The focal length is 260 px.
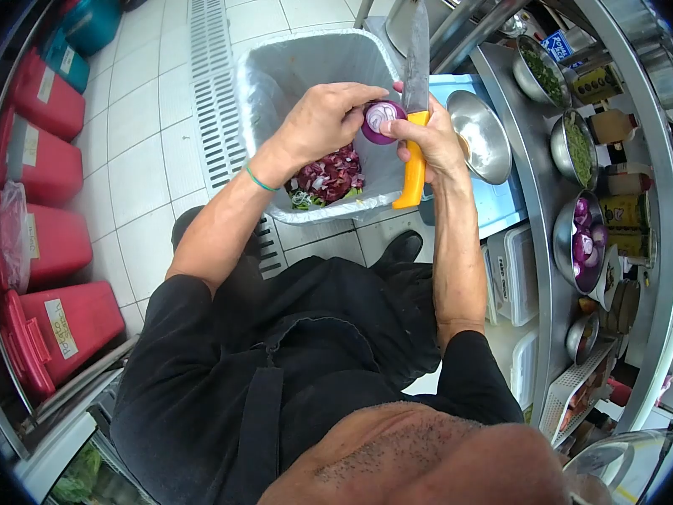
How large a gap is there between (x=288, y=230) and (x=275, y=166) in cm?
58.6

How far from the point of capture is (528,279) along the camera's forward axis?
52.8 centimetres

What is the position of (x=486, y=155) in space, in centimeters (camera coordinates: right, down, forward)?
(30.7, -19.8, 43.8)

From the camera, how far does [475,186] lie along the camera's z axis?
0.48 m

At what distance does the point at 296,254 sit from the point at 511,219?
661 mm

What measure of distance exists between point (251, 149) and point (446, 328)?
0.39 m

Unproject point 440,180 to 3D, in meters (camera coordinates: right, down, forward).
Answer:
(0.133, -0.092, 0.304)

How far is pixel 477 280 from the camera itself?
32.3 centimetres

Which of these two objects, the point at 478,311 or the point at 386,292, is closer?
the point at 478,311

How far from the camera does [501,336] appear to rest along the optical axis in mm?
608

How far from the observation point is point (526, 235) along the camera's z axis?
509 mm

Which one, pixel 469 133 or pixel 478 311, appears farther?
pixel 469 133

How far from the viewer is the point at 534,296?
0.53 meters

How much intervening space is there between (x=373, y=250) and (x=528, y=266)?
51.7cm

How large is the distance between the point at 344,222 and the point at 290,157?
0.60m

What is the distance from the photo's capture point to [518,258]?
0.51 meters

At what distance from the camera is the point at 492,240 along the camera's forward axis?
0.58m

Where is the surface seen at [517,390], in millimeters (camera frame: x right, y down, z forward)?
(504, 390, 512)

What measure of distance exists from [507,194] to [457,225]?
1.040ft

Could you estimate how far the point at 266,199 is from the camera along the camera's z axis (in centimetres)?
30.6
